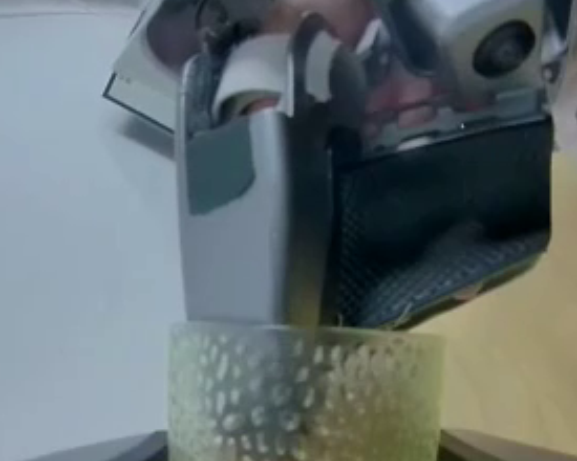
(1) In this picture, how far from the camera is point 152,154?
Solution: About 113 cm.
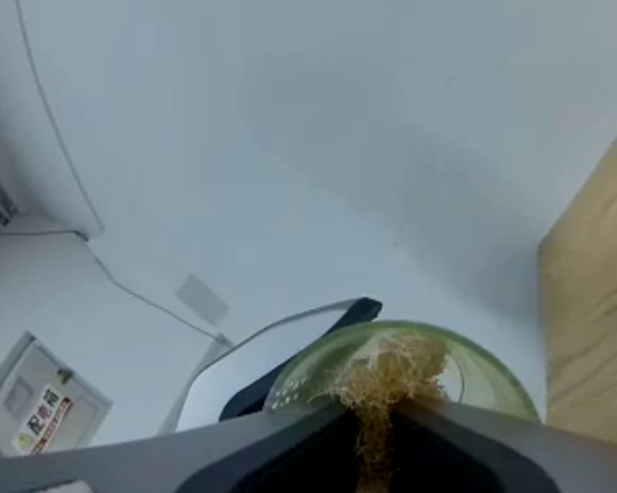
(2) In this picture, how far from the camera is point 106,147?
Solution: About 84 cm.
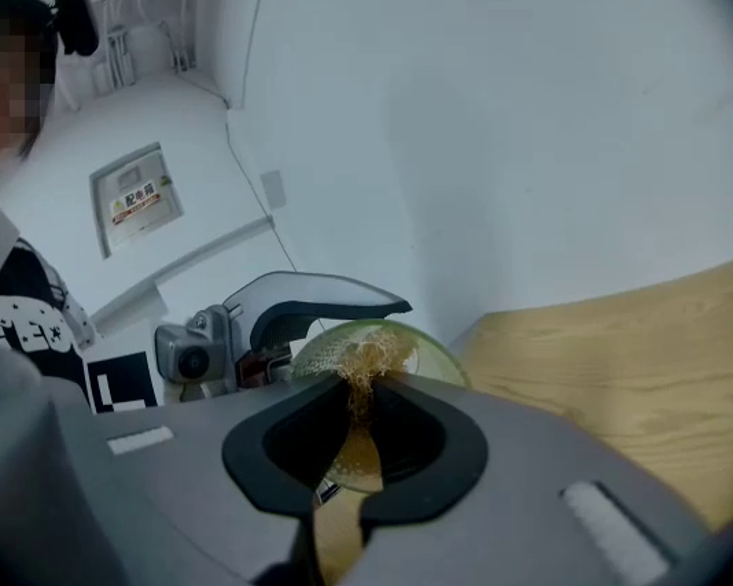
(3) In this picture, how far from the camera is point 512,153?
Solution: About 27 cm.
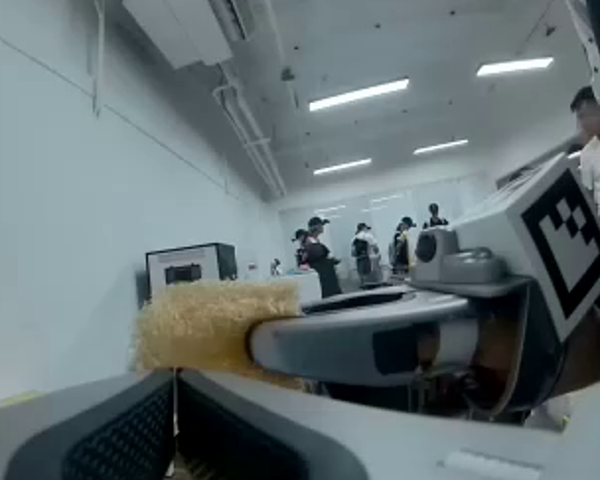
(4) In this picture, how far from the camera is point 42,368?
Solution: About 77 cm.
